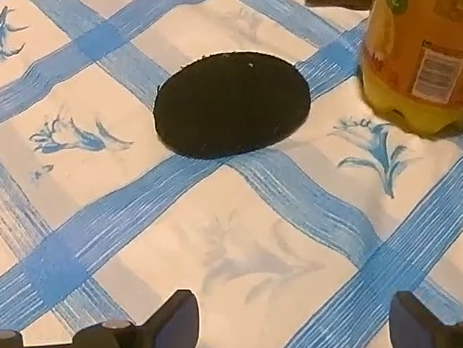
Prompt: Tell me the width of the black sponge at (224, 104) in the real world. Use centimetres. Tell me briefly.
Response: The breadth of the black sponge at (224, 104) is about 8.9 centimetres.

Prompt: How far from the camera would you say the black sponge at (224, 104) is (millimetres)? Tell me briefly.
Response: In camera coordinates, the black sponge at (224, 104) has a depth of 287 millimetres.

